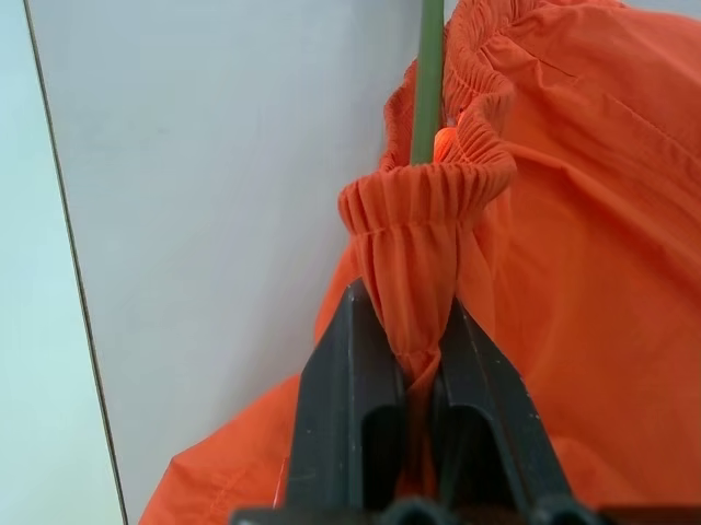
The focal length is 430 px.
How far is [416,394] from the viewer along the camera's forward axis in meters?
0.066

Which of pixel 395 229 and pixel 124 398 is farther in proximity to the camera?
pixel 124 398

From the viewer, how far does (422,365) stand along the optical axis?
67 mm

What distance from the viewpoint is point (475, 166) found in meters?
0.066

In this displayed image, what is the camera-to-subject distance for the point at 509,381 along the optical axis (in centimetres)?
6.4

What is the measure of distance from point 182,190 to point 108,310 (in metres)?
0.081

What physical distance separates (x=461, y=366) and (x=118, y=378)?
229 millimetres

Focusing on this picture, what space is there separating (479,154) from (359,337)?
0.150 feet

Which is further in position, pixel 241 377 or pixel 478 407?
pixel 241 377

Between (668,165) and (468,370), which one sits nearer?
(468,370)

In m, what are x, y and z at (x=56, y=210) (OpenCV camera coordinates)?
(-0.188, -0.033, 0.272)

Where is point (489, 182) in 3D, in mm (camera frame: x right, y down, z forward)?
(22, -13, 67)

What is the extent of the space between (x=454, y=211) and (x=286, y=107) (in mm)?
201

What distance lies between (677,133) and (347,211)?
0.149 metres

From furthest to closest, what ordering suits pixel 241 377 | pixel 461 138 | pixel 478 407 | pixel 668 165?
pixel 241 377 → pixel 668 165 → pixel 461 138 → pixel 478 407

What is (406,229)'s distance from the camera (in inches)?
2.51

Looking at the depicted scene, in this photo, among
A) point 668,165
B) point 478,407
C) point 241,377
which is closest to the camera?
point 478,407

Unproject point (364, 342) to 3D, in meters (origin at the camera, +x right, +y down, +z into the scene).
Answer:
(0.002, 0.012, 0.066)

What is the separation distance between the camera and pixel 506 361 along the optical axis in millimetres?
66

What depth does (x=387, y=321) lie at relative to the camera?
0.067m

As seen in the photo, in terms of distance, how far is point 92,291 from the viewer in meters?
0.252

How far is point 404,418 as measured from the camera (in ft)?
0.206
